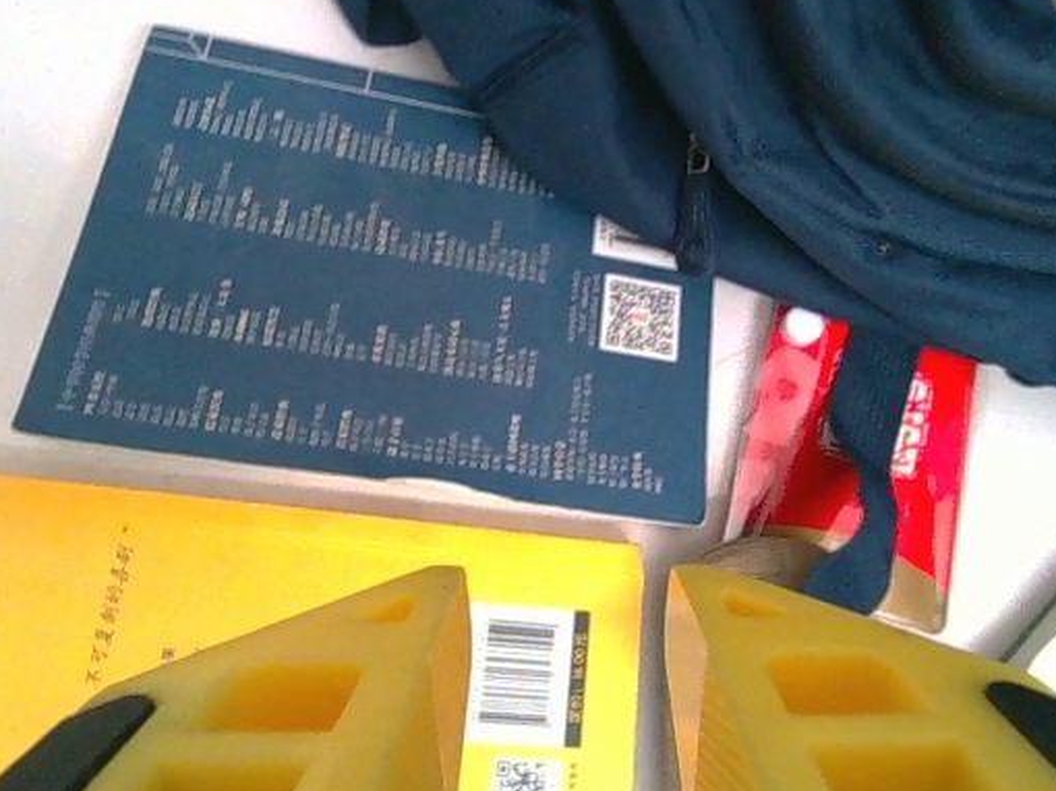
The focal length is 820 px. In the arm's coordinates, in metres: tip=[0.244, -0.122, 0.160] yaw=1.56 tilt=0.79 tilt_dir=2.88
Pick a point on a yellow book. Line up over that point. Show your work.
Yellow book: at (119, 574)
Going straight down, the gripper lands at: (449, 581)
Error right in the picture: about -0.082 m
Error up in the picture: about 0.002 m
Picture right, in the arm's axes = (cos(yaw), sin(yaw)) = (cos(1.56), sin(1.56)) = (0.011, 1.000)
Picture up, in the arm's axes = (-sin(yaw), cos(yaw)) = (-1.000, 0.011)
Move = error right * picture right + error up * picture up = -0.082 * (0.011, 1.000) + 0.002 * (-1.000, 0.011) = (-0.003, -0.082) m
New position = tip + move = (0.244, -0.122) + (-0.003, -0.082) = (0.241, -0.204) m
Length of the move = sqrt((-0.003)^2 + (-0.082)^2) = 0.082 m
Lined up already (within 0.02 m)? 0.082 >= 0.02, so no
